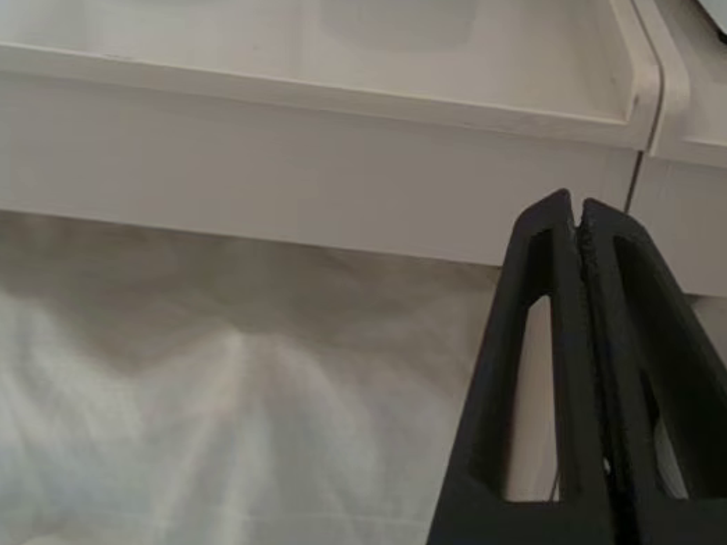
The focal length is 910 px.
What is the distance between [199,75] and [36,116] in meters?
0.093

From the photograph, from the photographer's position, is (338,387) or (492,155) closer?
(492,155)

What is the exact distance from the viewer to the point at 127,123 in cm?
51.1

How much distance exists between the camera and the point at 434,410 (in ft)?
2.517

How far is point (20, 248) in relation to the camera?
2.660 feet

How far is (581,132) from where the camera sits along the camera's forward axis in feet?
1.568

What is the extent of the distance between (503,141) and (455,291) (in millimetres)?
313

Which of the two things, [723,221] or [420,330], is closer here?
[723,221]

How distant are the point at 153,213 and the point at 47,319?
0.835ft

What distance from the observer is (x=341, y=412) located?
2.485ft

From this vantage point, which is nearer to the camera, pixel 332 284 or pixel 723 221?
pixel 723 221

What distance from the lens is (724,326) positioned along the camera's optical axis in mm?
727

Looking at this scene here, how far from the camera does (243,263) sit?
2.634 ft

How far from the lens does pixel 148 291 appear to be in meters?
0.787

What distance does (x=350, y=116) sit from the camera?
19.32 inches

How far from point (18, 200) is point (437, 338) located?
35.6cm

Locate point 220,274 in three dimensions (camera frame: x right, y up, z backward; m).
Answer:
(-0.115, 0.000, -0.798)

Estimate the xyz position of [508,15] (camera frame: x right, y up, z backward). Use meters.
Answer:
(0.097, 0.170, -0.597)

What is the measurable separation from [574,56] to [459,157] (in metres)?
0.115

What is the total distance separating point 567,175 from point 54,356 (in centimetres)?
45.1

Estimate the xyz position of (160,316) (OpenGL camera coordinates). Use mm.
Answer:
(-156, -34, -765)
